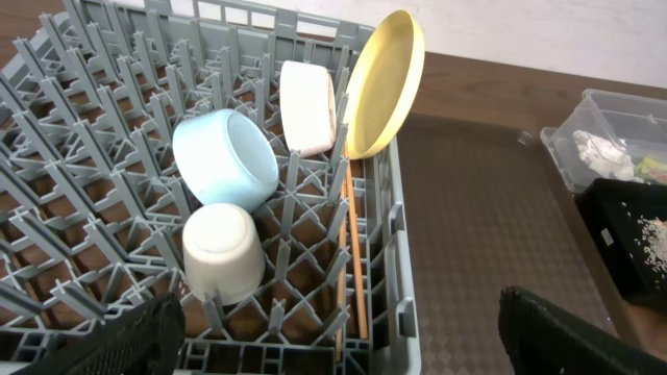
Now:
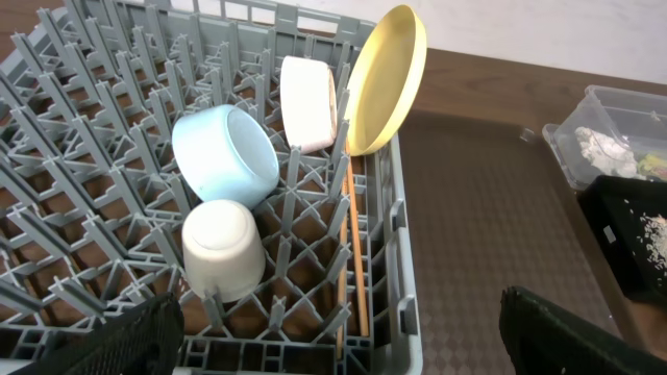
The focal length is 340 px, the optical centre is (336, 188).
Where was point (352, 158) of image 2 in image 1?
[351, 162]
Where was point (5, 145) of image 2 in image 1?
[7, 149]
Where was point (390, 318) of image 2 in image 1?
[388, 320]
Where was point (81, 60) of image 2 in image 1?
[83, 65]
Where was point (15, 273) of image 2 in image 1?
[16, 276]
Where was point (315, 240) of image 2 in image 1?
[314, 243]
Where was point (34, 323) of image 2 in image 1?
[35, 326]
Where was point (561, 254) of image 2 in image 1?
[559, 257]
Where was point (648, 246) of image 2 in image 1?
[646, 248]
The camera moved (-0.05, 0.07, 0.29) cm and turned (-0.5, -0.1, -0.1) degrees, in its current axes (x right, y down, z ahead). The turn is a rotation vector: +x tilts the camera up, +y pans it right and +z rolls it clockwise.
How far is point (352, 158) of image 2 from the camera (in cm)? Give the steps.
Match in image 1: (351, 162)
Lens distortion: small
Corrected for the turn = (351, 162) rotated by (0.5, 0.1, 0.1) degrees = (352, 159)
Disparity in y = 159 − 158 = 1 px, too small to triangulate
Depth ≈ 47.3 cm
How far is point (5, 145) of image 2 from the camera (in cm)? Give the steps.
Match in image 1: (7, 149)
Lens distortion: small
Corrected for the turn = (7, 149) rotated by (0.5, 0.1, 0.1) degrees = (8, 145)
Disparity in x = 8 − 5 = 3 px, too small to triangulate
Depth ≈ 38.3 cm
